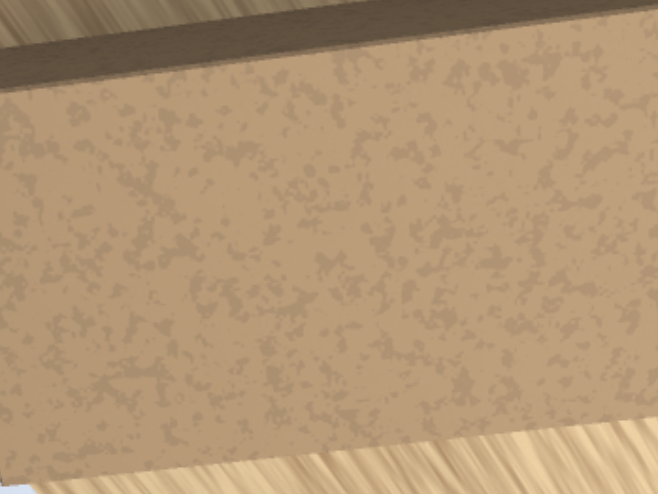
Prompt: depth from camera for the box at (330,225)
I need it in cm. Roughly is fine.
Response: 16cm.

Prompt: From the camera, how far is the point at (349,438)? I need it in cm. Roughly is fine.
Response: 18cm.

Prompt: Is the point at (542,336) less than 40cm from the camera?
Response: Yes.

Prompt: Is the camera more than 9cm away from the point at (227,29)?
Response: Yes.

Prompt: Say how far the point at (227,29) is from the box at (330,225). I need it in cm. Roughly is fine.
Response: 6cm.

